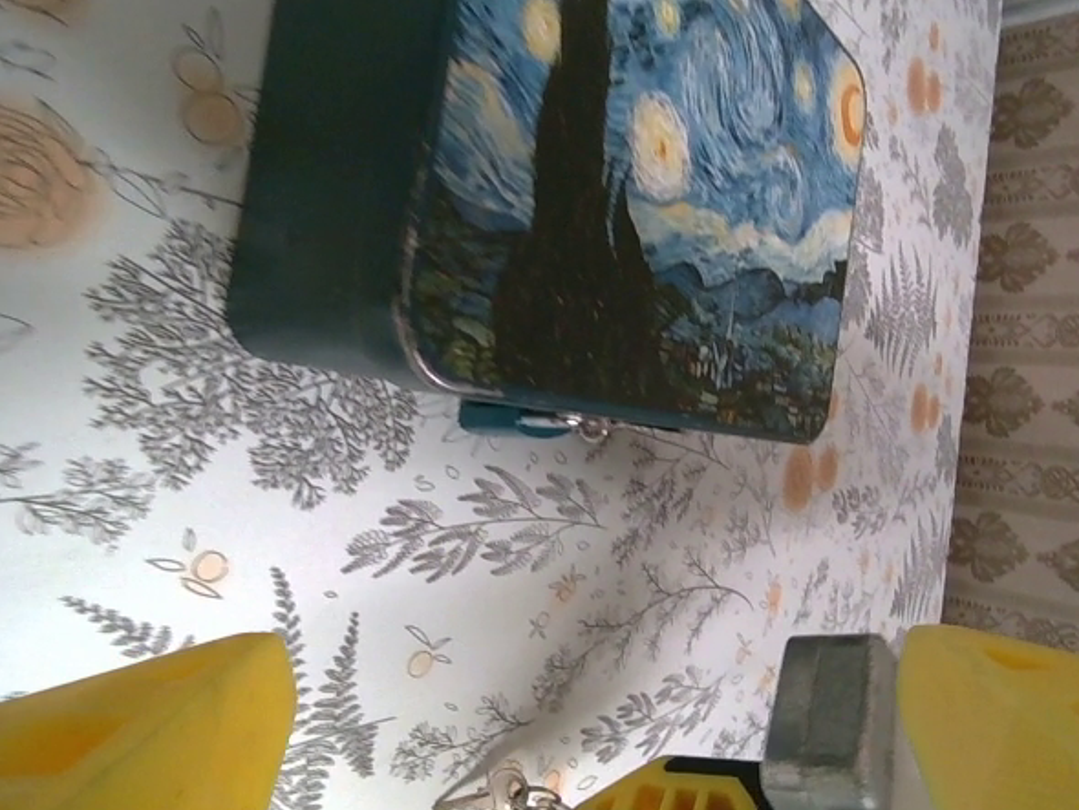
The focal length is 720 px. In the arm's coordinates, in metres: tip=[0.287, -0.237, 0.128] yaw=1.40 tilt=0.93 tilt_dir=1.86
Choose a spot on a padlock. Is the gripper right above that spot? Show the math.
Padlock: at (834, 737)
Going straight down, the gripper lands at: (225, 524)
Gap right in the picture ~ 0.070 m
Gap up in the picture ~ -0.041 m
Picture right, in the arm's axes = (cos(yaw), sin(yaw)) = (cos(1.40), sin(1.40)) = (0.170, 0.985)
Picture up, in the arm's axes = (-sin(yaw), cos(yaw)) = (-0.985, 0.170)
Move = gap right * picture right + gap up * picture up = 0.070 * (0.170, 0.985) + (-0.041) * (-0.985, 0.170) = (0.052, 0.062) m
Goal = tip + move = (0.287, -0.237) + (0.052, 0.062) = (0.339, -0.175) m
Distance to move = sqrt(0.052**2 + 0.062**2) = 0.081 m
Lined up (within 0.02 m)? 0.081 >= 0.02, so no
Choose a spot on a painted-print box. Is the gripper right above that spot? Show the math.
Painted-print box: at (633, 180)
Going straight down, the gripper lands at: (225, 524)
Gap right in the picture ~ 0.057 m
Gap up in the picture ~ 0.076 m
Picture right, in the arm's axes = (cos(yaw), sin(yaw)) = (cos(1.40), sin(1.40)) = (0.170, 0.985)
Picture up, in the arm's axes = (-sin(yaw), cos(yaw)) = (-0.985, 0.170)
Move = gap right * picture right + gap up * picture up = 0.057 * (0.170, 0.985) + 0.076 * (-0.985, 0.170) = (-0.065, 0.069) m
Goal = tip + move = (0.287, -0.237) + (-0.065, 0.069) = (0.222, -0.168) m
Distance to move = sqrt((-0.065)**2 + 0.069**2) = 0.095 m
Lined up (within 0.02 m)? 0.095 >= 0.02, so no
